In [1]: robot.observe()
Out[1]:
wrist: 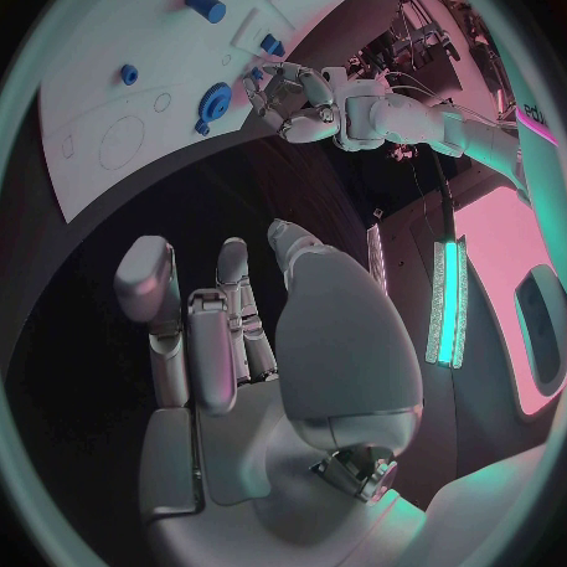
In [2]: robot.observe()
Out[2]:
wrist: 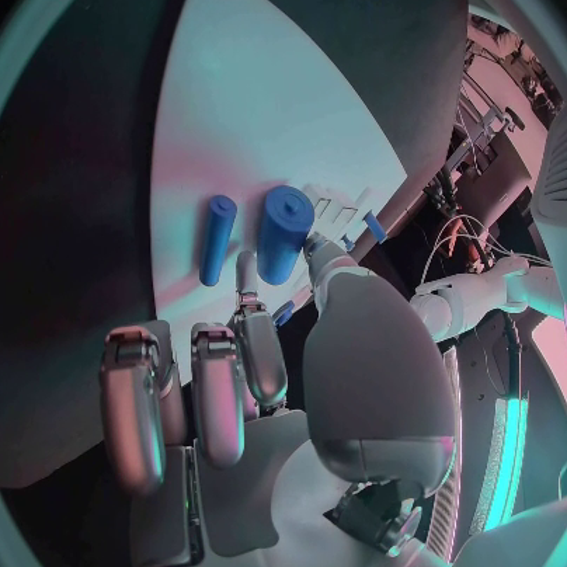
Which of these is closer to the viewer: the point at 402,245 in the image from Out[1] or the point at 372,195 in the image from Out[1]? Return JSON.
{"estimate": "point at 402,245 in the image from Out[1]"}
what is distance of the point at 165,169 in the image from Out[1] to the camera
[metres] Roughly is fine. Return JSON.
{"estimate_m": 0.2}
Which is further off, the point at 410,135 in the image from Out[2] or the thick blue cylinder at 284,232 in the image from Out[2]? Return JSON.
{"estimate": "point at 410,135 in the image from Out[2]"}
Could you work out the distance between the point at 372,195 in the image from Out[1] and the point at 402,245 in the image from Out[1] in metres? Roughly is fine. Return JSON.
{"estimate_m": 0.9}
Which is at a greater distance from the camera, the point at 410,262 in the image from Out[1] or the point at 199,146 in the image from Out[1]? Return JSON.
{"estimate": "point at 410,262 in the image from Out[1]"}
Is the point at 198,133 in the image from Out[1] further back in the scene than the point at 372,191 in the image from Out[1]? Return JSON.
{"estimate": false}
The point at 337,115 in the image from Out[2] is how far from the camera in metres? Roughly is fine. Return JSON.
{"estimate_m": 0.1}
